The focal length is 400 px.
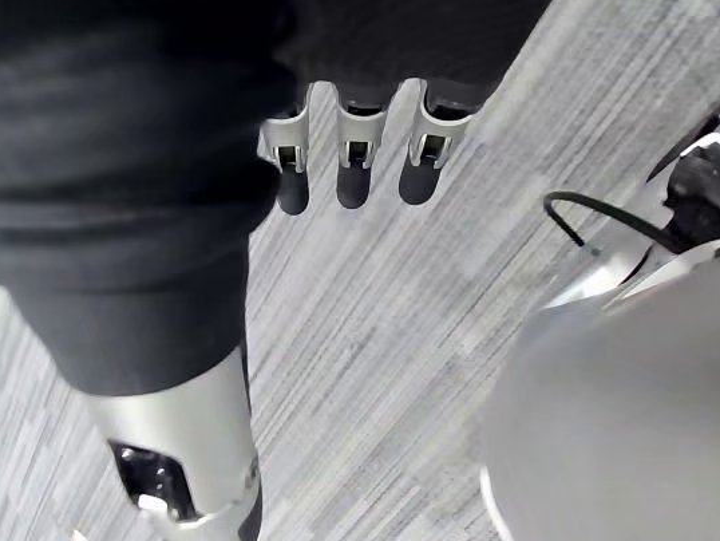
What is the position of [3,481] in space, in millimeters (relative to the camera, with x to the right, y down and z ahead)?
(-1246, 740, 1297)

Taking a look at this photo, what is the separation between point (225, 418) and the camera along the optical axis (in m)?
0.078

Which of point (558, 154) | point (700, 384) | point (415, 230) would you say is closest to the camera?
point (700, 384)

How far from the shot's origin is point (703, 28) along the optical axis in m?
0.509

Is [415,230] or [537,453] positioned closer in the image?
[537,453]

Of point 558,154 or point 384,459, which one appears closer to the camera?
point 558,154

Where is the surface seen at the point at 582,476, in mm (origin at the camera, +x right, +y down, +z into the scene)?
(106, 99, 204)

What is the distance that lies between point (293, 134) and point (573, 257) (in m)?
0.525

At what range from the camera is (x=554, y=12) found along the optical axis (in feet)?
1.879

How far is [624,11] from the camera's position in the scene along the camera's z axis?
21.31 inches

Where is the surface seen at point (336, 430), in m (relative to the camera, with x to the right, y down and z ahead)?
(-0.045, 0.290, 0.733)

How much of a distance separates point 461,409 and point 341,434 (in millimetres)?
224

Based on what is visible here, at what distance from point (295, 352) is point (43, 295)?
72.9cm

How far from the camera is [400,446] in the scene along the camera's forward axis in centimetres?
68.3

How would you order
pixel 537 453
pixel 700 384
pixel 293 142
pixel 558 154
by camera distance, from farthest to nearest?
pixel 558 154 > pixel 537 453 > pixel 700 384 > pixel 293 142

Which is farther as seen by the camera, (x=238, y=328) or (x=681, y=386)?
(x=681, y=386)

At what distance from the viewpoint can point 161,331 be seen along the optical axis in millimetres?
63

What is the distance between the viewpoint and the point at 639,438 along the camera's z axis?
7.64 inches

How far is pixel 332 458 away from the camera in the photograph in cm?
74.0

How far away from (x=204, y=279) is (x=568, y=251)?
593 millimetres

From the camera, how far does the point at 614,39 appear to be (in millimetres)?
546

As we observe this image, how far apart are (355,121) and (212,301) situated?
10.1cm

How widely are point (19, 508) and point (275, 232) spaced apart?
1400 mm
